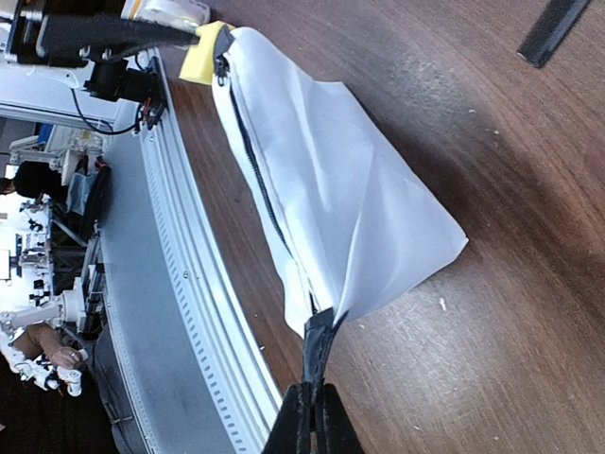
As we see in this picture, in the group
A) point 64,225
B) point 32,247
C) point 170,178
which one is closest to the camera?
point 170,178

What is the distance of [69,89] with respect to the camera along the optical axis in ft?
1.997

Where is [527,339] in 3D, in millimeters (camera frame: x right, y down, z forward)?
(129, 67, 149)

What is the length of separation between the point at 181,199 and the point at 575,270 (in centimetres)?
43.6

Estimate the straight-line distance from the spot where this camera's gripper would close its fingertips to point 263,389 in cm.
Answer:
23.5

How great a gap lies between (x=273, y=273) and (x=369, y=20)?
24.2cm

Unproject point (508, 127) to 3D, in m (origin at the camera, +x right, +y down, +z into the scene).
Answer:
(0.122, -0.059, 0.163)

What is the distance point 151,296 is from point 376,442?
1.371 feet

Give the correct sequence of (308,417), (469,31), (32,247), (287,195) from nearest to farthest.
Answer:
(308,417) → (287,195) → (469,31) → (32,247)

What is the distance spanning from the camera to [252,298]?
310mm

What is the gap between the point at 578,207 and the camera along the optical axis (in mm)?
134

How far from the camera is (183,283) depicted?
40.3 cm

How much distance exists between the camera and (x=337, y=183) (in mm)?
107

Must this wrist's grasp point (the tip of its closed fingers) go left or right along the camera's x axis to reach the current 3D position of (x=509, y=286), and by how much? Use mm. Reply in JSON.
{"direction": "right", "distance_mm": 117}

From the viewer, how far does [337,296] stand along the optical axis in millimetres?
96

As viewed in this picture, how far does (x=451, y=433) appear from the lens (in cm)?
17.1

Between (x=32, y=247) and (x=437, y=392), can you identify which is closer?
(x=437, y=392)

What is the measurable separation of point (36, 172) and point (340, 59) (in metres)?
3.579

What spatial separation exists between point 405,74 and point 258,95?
143mm

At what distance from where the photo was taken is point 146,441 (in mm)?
546

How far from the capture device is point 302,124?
0.115 metres

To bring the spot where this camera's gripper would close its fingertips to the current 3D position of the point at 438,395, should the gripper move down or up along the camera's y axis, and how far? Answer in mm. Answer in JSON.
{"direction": "down", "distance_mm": 60}

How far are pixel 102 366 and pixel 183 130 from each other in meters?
0.843

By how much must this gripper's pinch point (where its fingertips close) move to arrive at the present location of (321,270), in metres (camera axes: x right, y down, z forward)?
(0.003, -0.041, 0.005)

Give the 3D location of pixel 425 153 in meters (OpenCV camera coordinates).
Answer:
(0.079, -0.047, 0.200)

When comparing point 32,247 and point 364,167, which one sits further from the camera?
point 32,247

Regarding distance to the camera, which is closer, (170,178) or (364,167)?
(364,167)
